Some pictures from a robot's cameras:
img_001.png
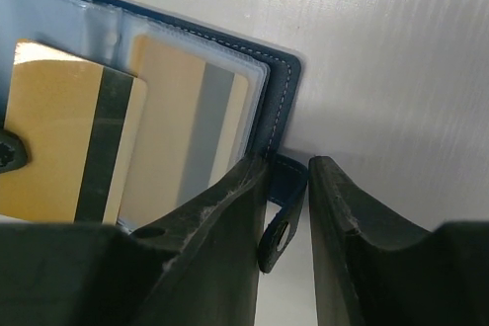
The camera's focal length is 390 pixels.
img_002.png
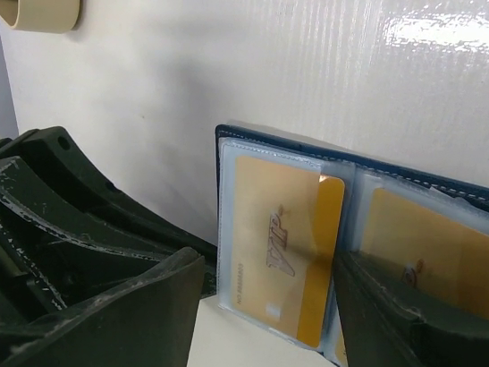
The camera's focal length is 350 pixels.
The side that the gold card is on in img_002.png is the right.
